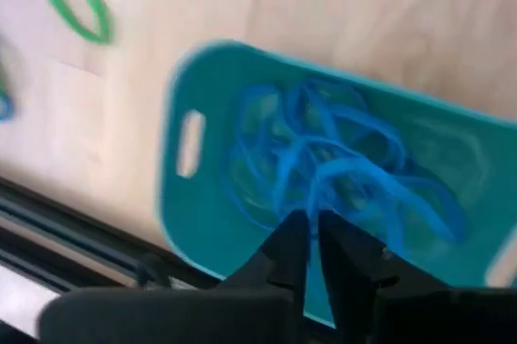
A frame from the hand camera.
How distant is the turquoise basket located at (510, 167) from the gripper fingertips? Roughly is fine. I estimate 10 centimetres.
